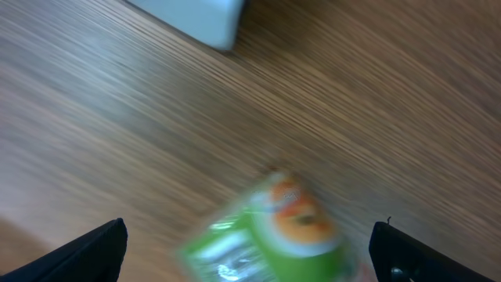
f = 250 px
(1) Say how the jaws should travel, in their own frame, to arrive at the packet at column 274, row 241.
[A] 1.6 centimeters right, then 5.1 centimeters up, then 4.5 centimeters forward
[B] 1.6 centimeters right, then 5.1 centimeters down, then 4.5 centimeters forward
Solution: [B] 1.6 centimeters right, then 5.1 centimeters down, then 4.5 centimeters forward
